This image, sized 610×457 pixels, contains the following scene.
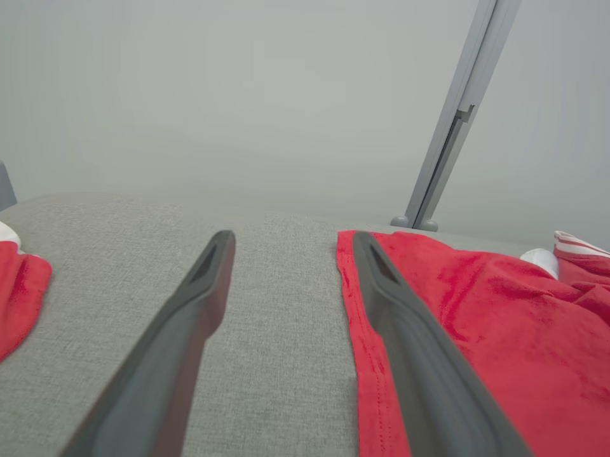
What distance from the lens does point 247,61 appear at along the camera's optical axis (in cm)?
57.7

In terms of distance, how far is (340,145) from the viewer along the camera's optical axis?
65.3 centimetres

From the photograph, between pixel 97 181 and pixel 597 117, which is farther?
pixel 97 181

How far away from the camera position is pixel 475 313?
255 mm

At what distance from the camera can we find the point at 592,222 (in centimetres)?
71.2

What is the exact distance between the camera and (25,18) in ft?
1.783

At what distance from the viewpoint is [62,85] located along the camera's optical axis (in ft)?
1.997

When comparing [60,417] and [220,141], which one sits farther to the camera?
[220,141]

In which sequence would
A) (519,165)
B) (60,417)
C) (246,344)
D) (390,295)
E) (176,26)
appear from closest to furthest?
(390,295)
(60,417)
(246,344)
(176,26)
(519,165)

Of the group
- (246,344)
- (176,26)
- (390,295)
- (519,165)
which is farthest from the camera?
(519,165)

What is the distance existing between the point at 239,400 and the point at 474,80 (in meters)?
0.658

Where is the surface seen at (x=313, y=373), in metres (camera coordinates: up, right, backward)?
(-0.098, 0.006, -0.212)

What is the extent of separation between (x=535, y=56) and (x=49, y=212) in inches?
31.77

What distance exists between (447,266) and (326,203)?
0.457 metres

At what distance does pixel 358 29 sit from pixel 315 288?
0.493m

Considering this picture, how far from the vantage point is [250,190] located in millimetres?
718

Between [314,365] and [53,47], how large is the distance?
75.7cm

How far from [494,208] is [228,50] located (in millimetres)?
665

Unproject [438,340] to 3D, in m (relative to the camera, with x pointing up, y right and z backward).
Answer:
(-0.024, 0.029, -0.067)

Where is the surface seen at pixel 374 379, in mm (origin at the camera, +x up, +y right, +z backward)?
(-99, 45, -204)

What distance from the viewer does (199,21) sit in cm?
54.3

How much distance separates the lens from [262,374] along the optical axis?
207 millimetres

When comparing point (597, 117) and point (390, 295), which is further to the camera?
point (597, 117)
